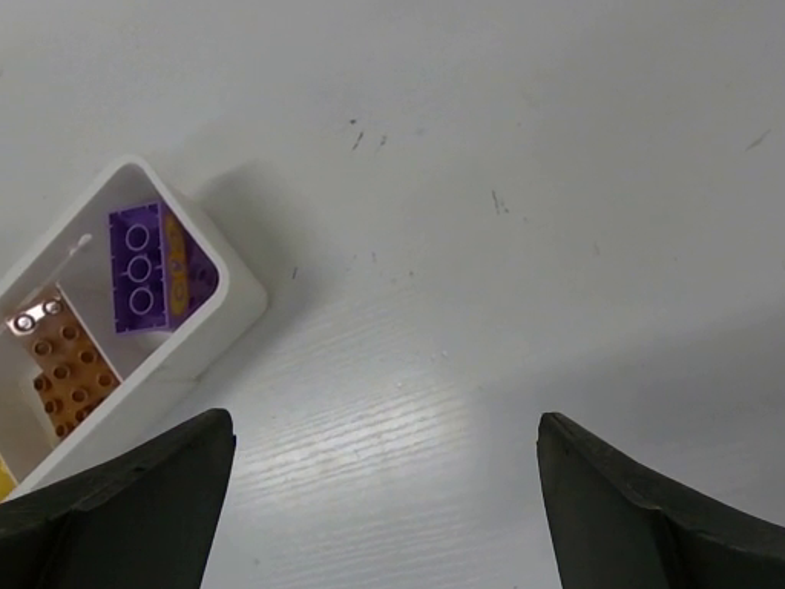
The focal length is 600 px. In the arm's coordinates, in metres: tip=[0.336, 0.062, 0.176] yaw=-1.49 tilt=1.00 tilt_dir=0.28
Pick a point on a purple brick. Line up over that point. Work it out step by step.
Purple brick: at (166, 276)
Going straight down, the gripper lands at: (490, 416)
Offset right in the picture: about -0.144 m
Offset up in the picture: about 0.066 m
Picture right, in the arm's axes = (cos(yaw), sin(yaw)) = (cos(-1.49), sin(-1.49)) = (0.081, -0.997)
Picture up, in the arm's axes = (-sin(yaw), cos(yaw)) = (0.997, 0.081)
Move = offset right * picture right + offset up * picture up = -0.144 * (0.081, -0.997) + 0.066 * (0.997, 0.081) = (0.054, 0.149) m
Target = tip + move = (0.336, 0.062) + (0.054, 0.149) = (0.390, 0.211) m
Distance to move = sqrt(0.054^2 + 0.149^2) = 0.158 m
Lined up before moving (within 0.02 m)? 0.158 >= 0.02, so no
